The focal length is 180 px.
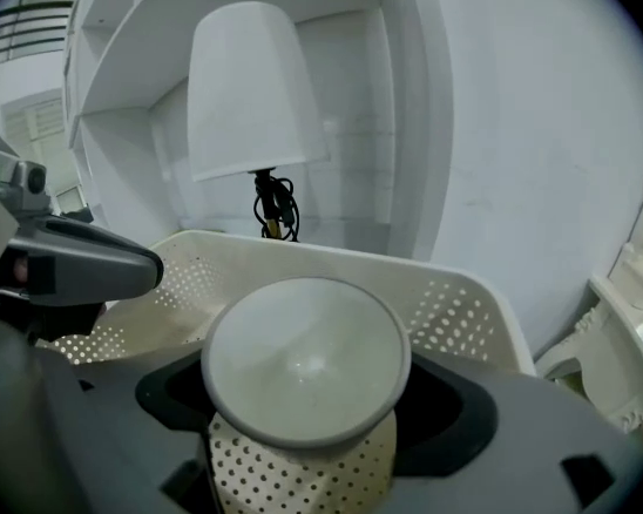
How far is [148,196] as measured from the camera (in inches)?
16.30

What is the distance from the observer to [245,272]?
20.4 centimetres

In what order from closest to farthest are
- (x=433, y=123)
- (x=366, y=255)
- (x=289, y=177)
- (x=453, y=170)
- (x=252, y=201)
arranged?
(x=433, y=123)
(x=366, y=255)
(x=453, y=170)
(x=289, y=177)
(x=252, y=201)

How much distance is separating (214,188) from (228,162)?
16.55 inches

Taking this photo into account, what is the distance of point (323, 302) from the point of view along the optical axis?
0.107 meters

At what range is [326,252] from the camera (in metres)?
0.146

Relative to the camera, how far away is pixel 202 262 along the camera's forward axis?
236mm

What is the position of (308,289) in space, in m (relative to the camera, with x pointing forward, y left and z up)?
(0.109, 0.008, -0.020)

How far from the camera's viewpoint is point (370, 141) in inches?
11.59

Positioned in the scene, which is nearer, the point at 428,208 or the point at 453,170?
the point at 428,208

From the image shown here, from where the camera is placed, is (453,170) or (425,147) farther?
(453,170)

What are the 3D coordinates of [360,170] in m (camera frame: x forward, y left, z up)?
(0.327, -0.079, 0.170)

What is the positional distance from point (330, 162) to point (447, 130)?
0.949ft

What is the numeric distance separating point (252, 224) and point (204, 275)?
24.6cm

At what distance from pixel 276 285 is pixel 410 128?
0.604 ft

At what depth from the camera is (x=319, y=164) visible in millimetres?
342

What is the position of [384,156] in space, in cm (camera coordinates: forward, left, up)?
(30.1, -12.0, 18.8)

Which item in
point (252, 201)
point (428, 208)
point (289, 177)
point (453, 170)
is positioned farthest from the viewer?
point (252, 201)

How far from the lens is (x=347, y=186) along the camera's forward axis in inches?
13.78

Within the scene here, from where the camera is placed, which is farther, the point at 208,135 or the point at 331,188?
the point at 331,188

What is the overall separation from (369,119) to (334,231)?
241 millimetres

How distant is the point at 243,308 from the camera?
9.7 cm

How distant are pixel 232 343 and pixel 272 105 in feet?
0.553
